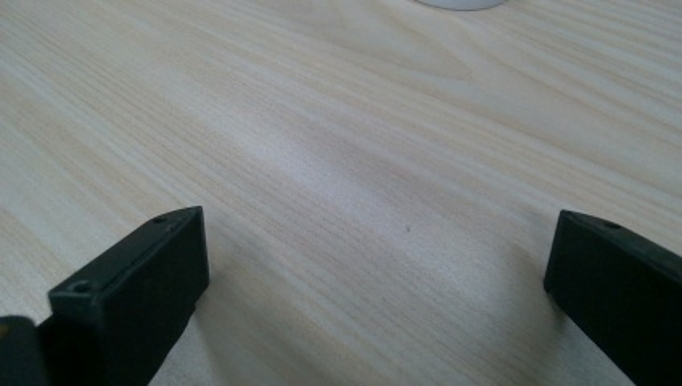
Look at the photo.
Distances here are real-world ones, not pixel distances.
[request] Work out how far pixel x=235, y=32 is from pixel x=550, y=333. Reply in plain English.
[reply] Looks like 6.0 in.
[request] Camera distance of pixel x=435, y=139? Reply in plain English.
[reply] About 4.8 in from the camera.
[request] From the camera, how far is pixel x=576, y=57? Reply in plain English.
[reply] Roughly 5.5 in from the viewpoint.
